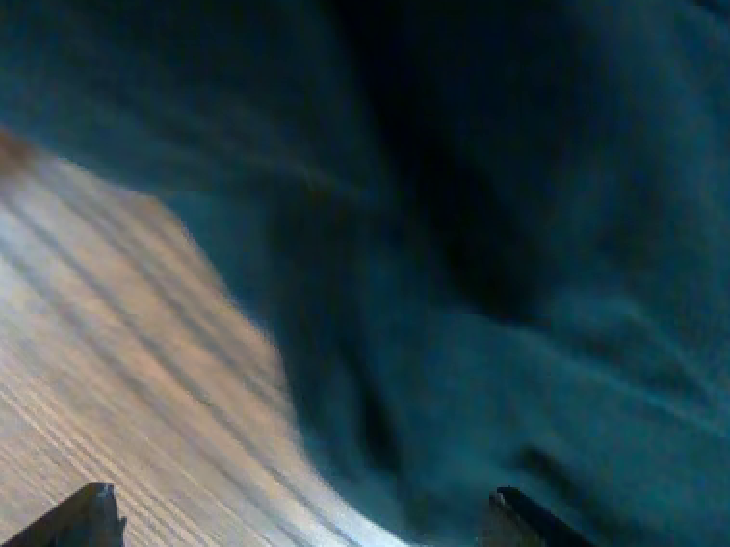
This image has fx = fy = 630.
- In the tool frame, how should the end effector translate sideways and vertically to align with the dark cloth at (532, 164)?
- 5.1 cm right, then 3.9 cm up
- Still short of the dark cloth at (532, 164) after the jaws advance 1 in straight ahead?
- yes
